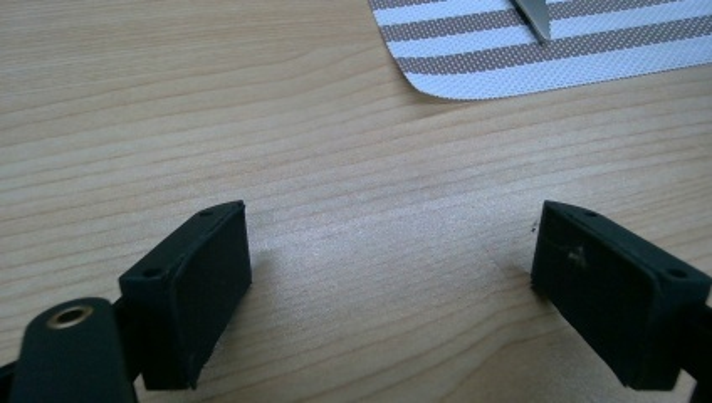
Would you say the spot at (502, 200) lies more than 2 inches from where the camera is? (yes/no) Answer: yes
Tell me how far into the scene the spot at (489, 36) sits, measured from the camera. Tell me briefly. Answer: It's 6 inches away.
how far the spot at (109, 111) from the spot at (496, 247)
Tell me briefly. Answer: Estimated: 6 inches.
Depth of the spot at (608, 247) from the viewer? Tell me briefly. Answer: Somewhere near 3 inches.
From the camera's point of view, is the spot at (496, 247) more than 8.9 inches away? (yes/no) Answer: no
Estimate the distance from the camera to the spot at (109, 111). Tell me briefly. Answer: 5 inches.
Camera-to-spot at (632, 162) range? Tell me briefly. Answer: 5 inches from the camera.
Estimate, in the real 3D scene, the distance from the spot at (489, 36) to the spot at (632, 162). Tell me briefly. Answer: 3 inches
